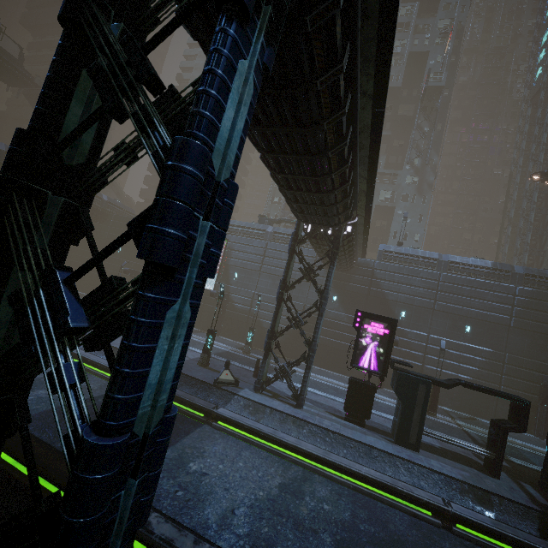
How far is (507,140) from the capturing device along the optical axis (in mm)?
61969

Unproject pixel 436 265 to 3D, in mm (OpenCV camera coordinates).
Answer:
(15860, -879, 26781)

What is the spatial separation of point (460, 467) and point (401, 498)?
4429 millimetres

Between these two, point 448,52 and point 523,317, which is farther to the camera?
point 448,52

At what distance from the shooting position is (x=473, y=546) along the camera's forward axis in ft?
30.7

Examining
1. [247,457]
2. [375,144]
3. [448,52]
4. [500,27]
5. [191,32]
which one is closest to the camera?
[191,32]

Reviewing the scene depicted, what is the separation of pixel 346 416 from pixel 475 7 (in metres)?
101

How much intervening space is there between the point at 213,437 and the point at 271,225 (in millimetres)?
28143

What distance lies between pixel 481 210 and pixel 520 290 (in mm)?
45282

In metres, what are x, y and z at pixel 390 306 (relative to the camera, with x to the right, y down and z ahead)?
(11.56, 3.18, 27.11)

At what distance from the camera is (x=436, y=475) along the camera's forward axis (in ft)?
38.7

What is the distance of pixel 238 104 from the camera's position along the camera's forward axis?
345cm

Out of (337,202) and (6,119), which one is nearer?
(337,202)

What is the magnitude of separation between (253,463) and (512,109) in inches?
3476

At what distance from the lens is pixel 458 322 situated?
25250mm

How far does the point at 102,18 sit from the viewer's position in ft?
12.5

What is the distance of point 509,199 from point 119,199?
7128 cm

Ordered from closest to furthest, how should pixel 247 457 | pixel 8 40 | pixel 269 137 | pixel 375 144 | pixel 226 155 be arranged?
pixel 226 155 < pixel 269 137 < pixel 375 144 < pixel 247 457 < pixel 8 40

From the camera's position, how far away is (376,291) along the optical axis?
2753 cm

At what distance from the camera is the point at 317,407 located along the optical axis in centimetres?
1603

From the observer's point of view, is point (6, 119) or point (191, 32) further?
point (6, 119)

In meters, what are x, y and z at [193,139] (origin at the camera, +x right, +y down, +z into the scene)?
(-0.84, -1.41, 2.87)

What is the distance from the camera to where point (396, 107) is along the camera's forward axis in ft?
147
